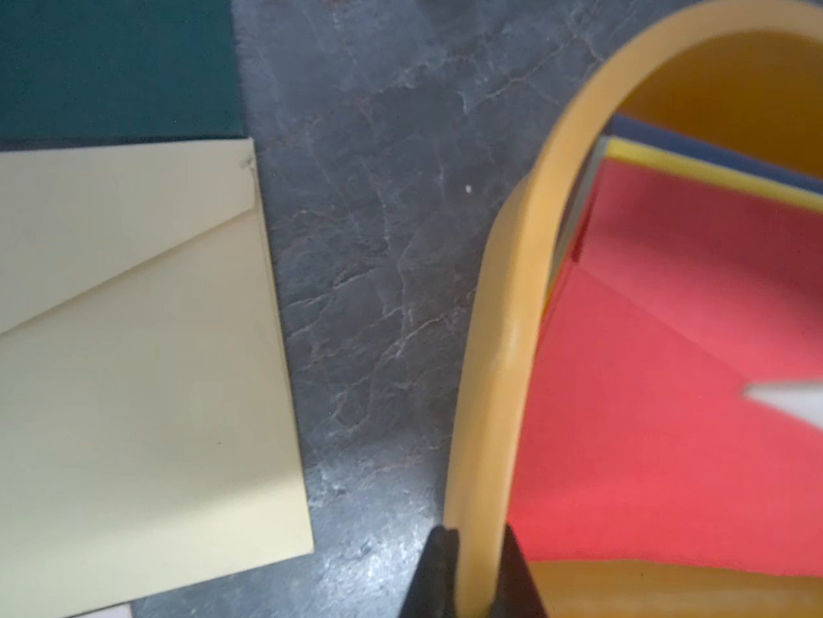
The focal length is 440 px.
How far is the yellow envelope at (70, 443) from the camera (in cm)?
10.5
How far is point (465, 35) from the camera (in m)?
0.127
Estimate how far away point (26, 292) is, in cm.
10.5
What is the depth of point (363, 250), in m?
0.125
